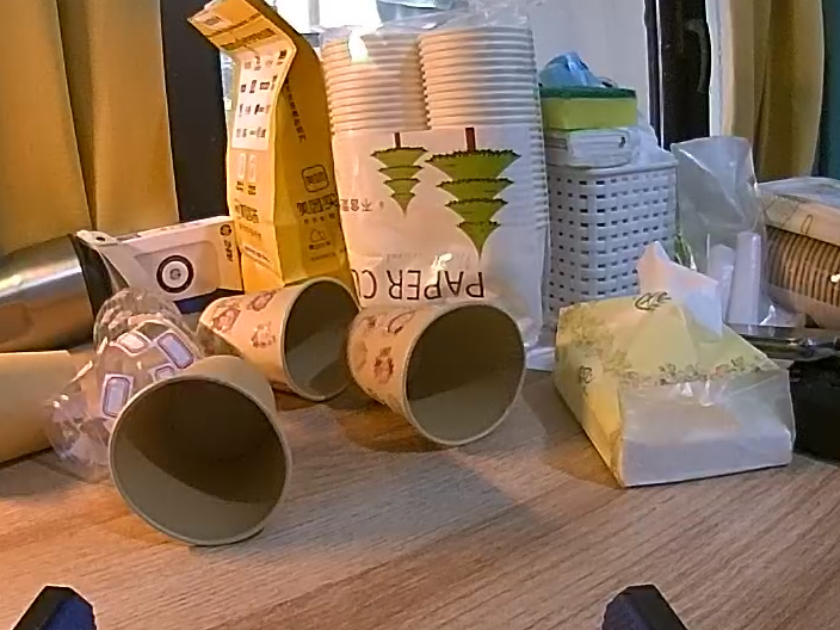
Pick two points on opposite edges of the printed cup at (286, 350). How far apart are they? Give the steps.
True span ≈ 5.9 cm
Edge pixels: (273, 290), (296, 394)
Span in the image = √((296 - 273)² + (394 - 290)²) = 107 px
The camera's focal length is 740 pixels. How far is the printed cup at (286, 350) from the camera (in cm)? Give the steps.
Depth = focal length · true span / span in the image = 740 · 5.9 / 107 = 40.8 cm
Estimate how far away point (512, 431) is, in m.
0.37
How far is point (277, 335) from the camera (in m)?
0.40
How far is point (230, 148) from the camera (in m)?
0.61
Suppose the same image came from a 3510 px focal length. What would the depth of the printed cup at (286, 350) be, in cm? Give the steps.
Depth = focal length · true span / span in the image = 3510 · 5.9 / 107 = 193.5 cm
